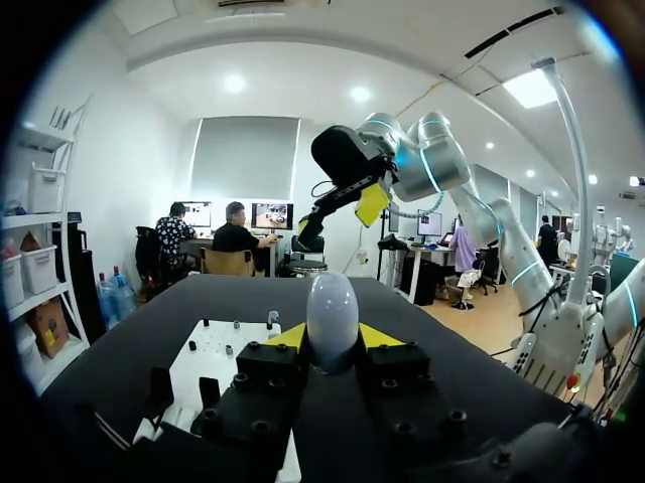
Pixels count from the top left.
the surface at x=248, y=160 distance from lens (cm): 266
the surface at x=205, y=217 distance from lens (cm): 241
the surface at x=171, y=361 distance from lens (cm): 20
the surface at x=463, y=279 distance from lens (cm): 216
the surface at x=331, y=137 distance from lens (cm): 26
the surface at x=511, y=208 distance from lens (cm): 46
